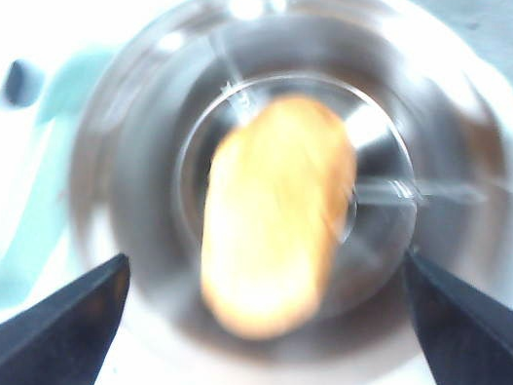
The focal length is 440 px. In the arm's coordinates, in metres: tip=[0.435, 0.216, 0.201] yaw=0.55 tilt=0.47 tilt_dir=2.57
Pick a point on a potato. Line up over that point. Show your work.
Potato: pixel (277, 211)
Where the gripper would land: (286, 250)
Gap right in the picture: about -0.003 m
Gap up in the picture: about 0.014 m
Picture right, in the arm's axes = (cos(yaw), sin(yaw)) = (cos(0.55), sin(0.55)) = (0.853, 0.523)
Picture up, in the arm's axes = (-sin(yaw), cos(yaw)) = (-0.523, 0.853)
Move = gap right * picture right + gap up * picture up = -0.003 * (0.853, 0.523) + 0.014 * (-0.523, 0.853) = (-0.010, 0.010) m
Goal = tip + move = (0.435, 0.216) + (-0.010, 0.010) = (0.425, 0.226) m
Length of the move = sqrt((-0.010)^2 + 0.010^2) = 0.014 m
Lined up before the move (within 0.02 m)? 0.014 < 0.02, so yes
